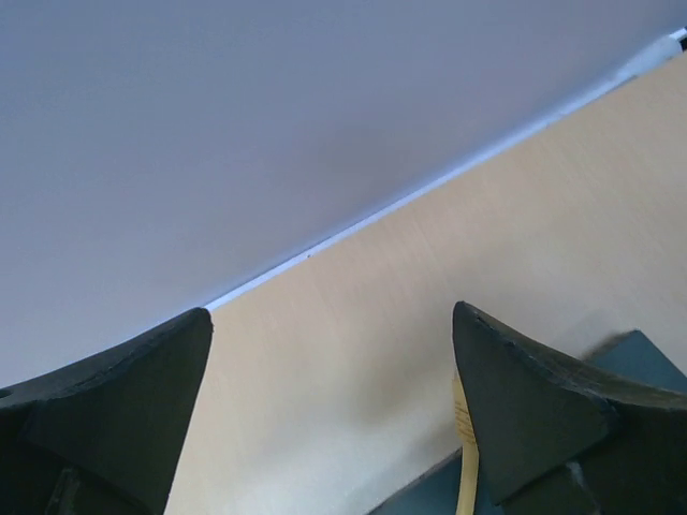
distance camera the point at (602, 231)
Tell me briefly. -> Depth: 19.4 cm.
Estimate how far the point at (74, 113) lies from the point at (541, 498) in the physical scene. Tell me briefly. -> approx 15.1 cm
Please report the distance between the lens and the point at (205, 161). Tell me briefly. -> About 15.7 cm.
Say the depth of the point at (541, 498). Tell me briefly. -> Approximately 8.3 cm.
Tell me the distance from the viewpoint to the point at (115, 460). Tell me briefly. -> Depth: 8.8 cm.
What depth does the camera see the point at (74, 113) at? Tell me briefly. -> Depth: 12.0 cm.
